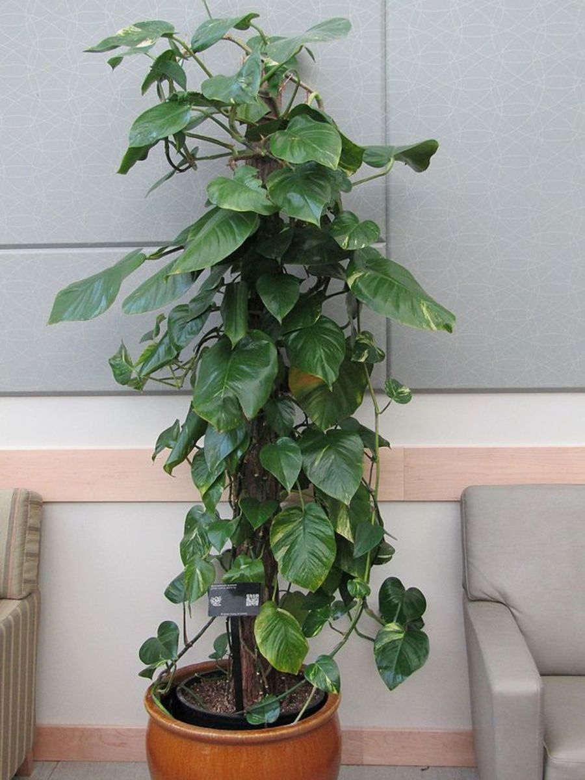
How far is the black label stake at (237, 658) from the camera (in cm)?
187.7
